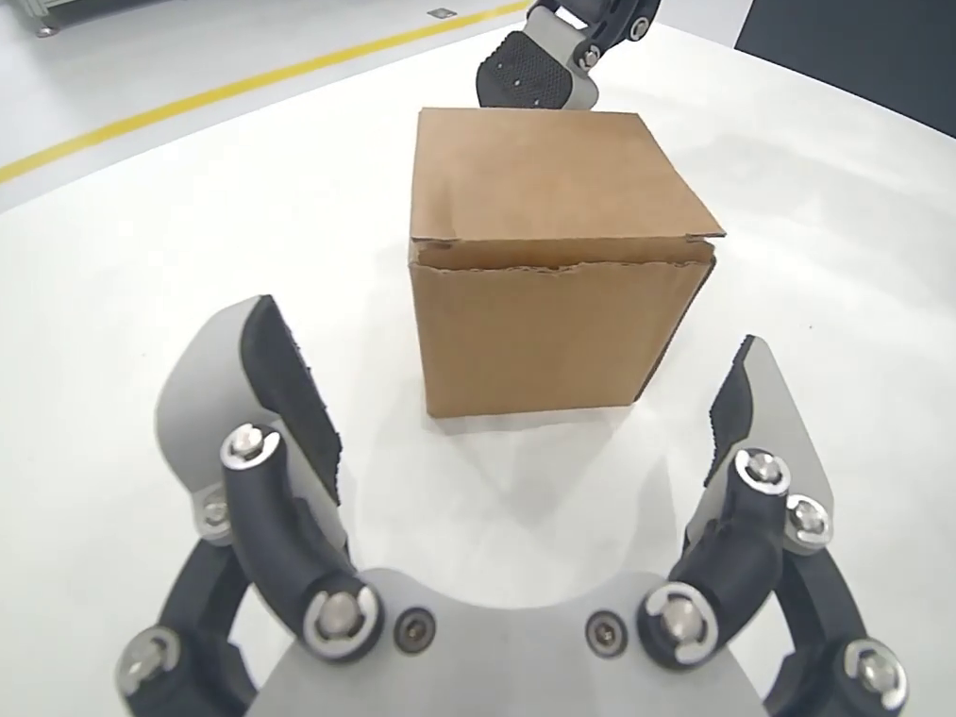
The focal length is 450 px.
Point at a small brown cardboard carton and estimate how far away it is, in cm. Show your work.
Position in the image: (561, 254)
Opposite edges: (409, 264), (713, 259)
Apparent size = √((713 − 409)² + (264 − 259)²) = 304 px
Actual size ≈ 8.0 cm
Depth = focal length × actual size ÷ apparent size = 450 × 8.0 ÷ 304 = 11.8 cm
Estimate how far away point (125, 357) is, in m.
0.184
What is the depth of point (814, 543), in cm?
7.6
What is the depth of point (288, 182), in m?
0.263
